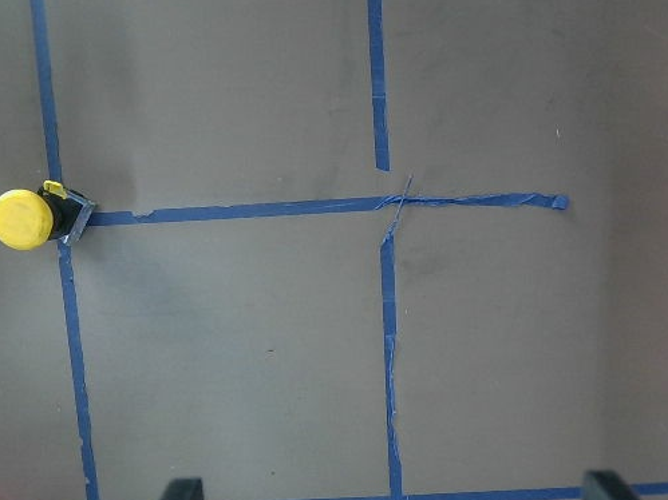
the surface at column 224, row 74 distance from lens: 45.0 cm
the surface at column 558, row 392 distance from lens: 47.1 cm
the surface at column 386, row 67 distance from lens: 44.6 cm
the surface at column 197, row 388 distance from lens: 48.0 cm
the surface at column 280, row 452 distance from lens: 48.4 cm
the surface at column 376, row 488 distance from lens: 48.5 cm
